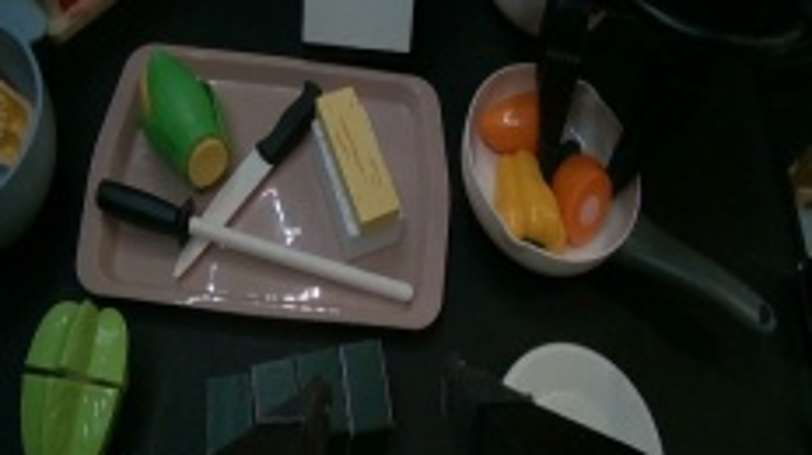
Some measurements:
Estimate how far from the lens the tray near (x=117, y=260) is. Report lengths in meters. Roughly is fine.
0.32 m.
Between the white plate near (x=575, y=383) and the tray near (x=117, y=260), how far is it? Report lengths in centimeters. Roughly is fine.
27 cm.
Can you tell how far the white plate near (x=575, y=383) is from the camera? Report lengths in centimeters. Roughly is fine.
31 cm.
